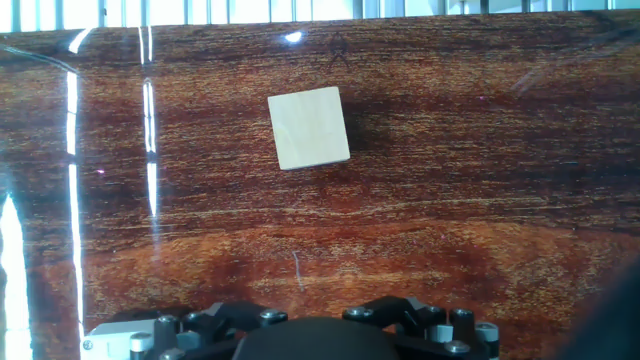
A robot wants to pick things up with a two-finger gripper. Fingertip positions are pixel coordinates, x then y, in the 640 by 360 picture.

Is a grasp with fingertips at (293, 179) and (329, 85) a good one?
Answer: Yes

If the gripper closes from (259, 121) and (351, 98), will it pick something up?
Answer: Yes

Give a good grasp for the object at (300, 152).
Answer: [[264, 139], [353, 124]]

